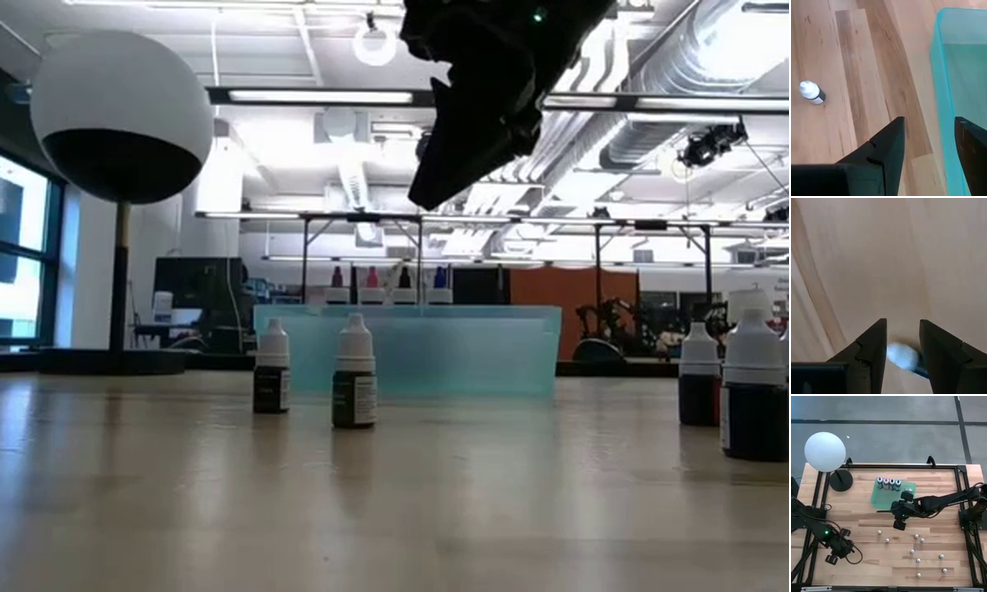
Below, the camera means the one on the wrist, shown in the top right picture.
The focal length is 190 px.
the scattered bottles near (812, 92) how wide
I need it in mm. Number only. 20
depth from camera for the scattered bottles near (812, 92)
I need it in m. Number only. 0.203
